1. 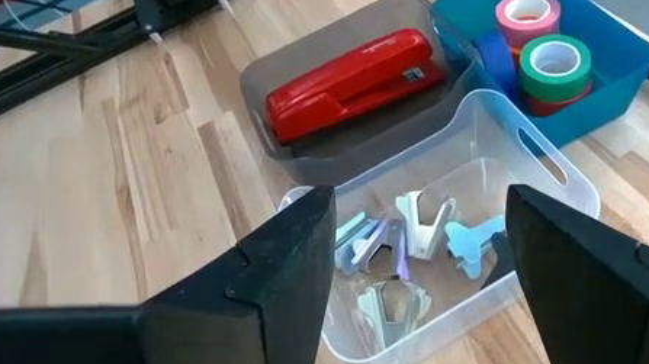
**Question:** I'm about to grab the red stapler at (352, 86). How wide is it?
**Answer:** approximately 59 mm

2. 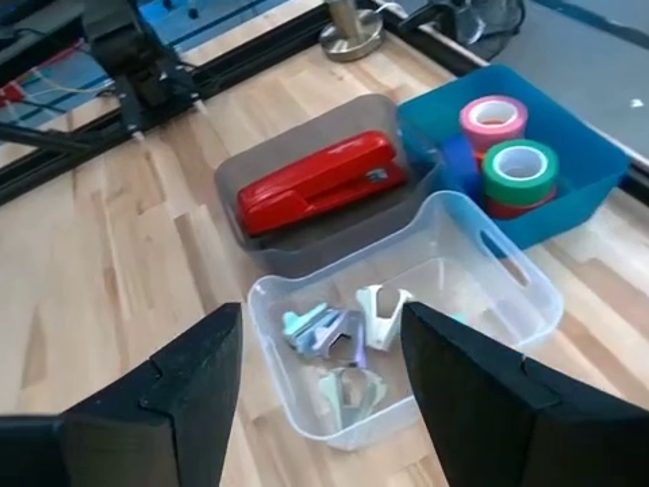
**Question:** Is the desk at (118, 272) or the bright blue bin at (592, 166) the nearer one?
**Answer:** the bright blue bin

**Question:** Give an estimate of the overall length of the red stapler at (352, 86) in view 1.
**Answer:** approximately 170 mm

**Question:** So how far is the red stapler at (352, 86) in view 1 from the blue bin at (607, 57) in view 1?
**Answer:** approximately 234 mm

